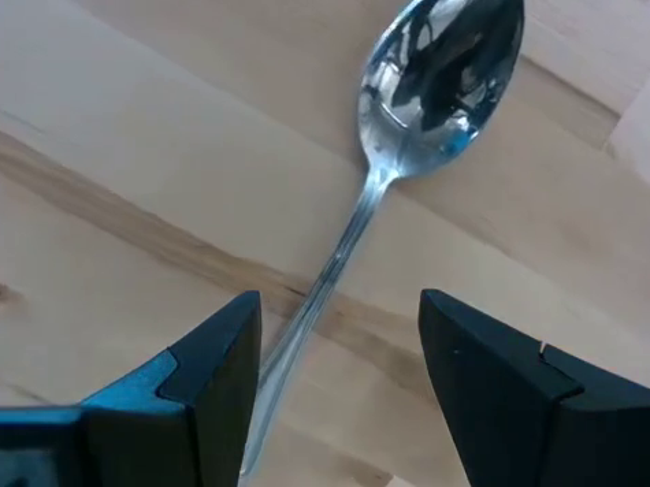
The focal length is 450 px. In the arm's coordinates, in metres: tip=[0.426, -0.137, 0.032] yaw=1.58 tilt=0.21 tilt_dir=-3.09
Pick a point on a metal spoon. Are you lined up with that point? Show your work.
Metal spoon: pixel (441, 63)
Going straight down, the gripper lands at: (342, 276)
Error right in the image ≈ 0.026 m
Error up in the image ≈ 0.064 m
Image right, in the arm's axes = (cos(yaw), sin(yaw)) = (cos(1.58), sin(1.58)) = (-0.009, 1.000)
Image up, in the arm's axes = (-sin(yaw), cos(yaw)) = (-1.000, -0.009)
Move = error right × image right + error up × image up = 0.026 × (-0.009, 1.000) + 0.064 × (-1.000, -0.009) = (-0.064, 0.025) m
Goal = tip + move = (0.426, -0.137) + (-0.064, 0.025) = (0.362, -0.112) m
Distance to move = √((-0.064)² + 0.025²) = 0.069 m
Lined up (within 0.02 m)? 0.069 ≥ 0.02, so no
